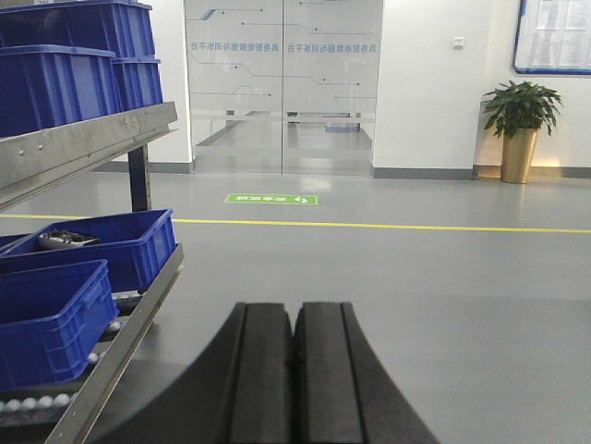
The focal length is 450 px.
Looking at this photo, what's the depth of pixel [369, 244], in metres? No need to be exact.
~2.71 m.
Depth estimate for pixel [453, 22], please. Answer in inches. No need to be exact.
~158 in.
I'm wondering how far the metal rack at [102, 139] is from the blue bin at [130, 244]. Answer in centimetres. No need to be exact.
~44 cm.
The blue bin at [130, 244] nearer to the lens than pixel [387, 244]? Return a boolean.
True
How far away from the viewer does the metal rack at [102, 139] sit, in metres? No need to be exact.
~1.01 m.
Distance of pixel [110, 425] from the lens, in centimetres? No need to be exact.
~132 cm.
